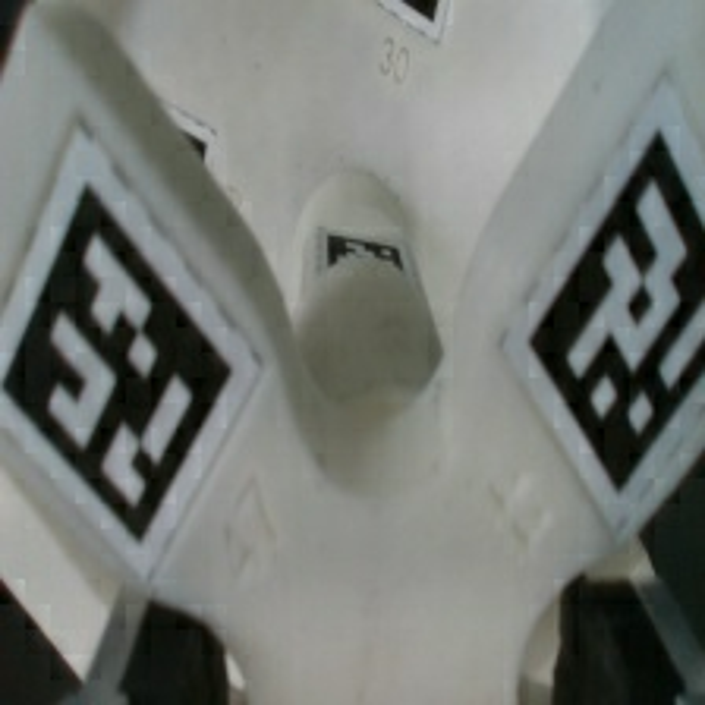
* **camera-to-spot at pixel (457, 634) distance:** 2.7 in
* **lens-to-spot at pixel (448, 577) distance:** 2.6 in
* **farther from lens, the spot at pixel (291, 127) or the spot at pixel (363, 586):** the spot at pixel (291, 127)
* **nearest to cam (the spot at pixel (33, 605)|the spot at pixel (212, 445)):** the spot at pixel (212, 445)
* **range to the spot at pixel (486, 177):** 6.6 in
